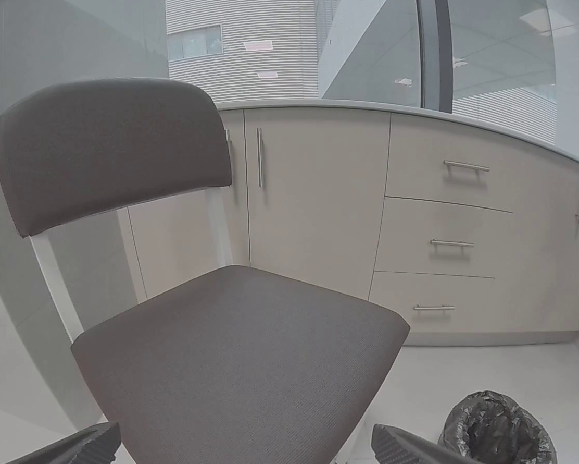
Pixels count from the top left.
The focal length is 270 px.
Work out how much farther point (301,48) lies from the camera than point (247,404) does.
I'd say 956 mm.
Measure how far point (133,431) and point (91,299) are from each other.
approx 586 mm
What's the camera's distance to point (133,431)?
172 mm or so.
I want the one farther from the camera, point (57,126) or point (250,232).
Point (250,232) lies farther out.
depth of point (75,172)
299 mm from the camera.
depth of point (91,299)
That's 600 mm.
